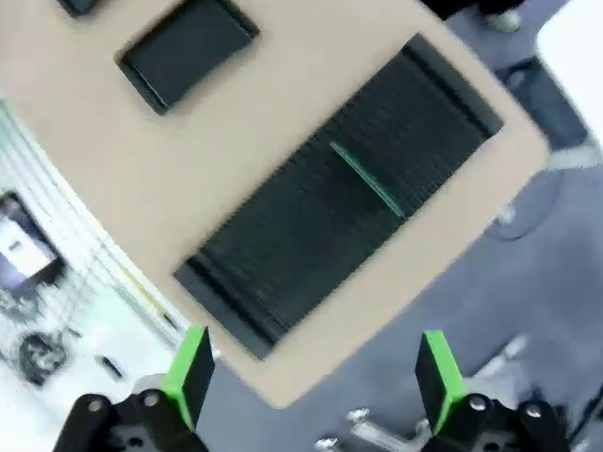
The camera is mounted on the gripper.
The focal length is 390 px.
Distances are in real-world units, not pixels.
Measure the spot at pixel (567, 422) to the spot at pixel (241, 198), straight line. approx 83.8 in
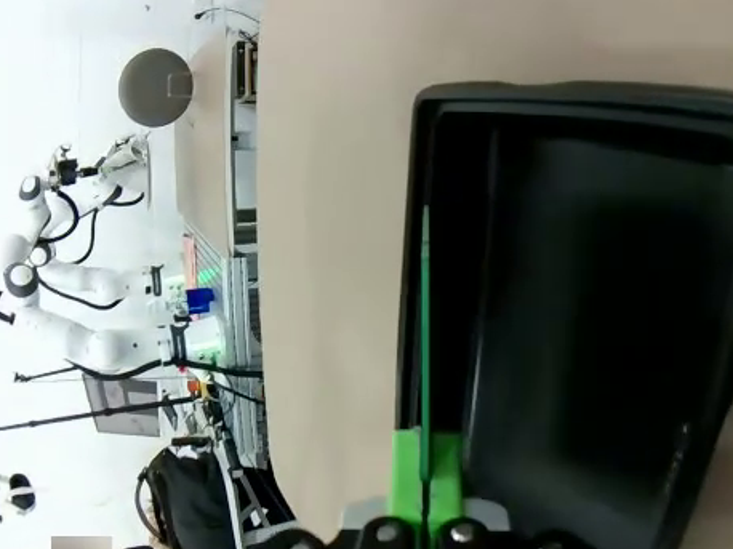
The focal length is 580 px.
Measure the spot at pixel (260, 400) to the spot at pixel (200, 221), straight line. approx 22.7 in
